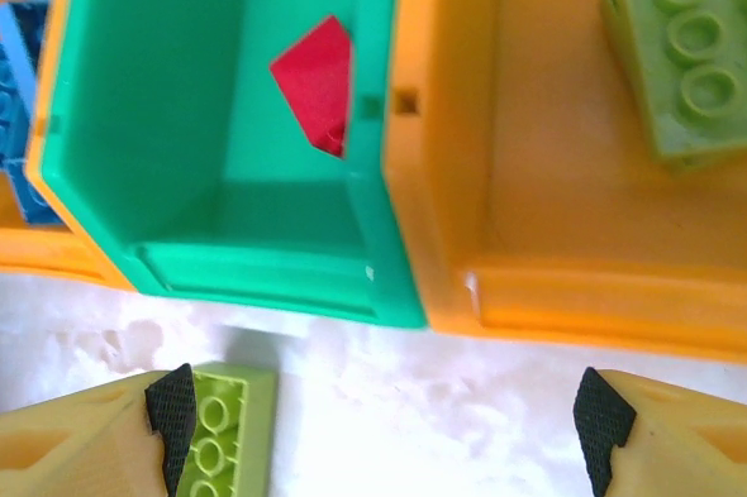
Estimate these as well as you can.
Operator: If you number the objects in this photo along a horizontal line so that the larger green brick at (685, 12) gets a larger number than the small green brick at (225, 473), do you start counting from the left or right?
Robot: Left.
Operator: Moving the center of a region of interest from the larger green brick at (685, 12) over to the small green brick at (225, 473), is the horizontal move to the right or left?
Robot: Left.
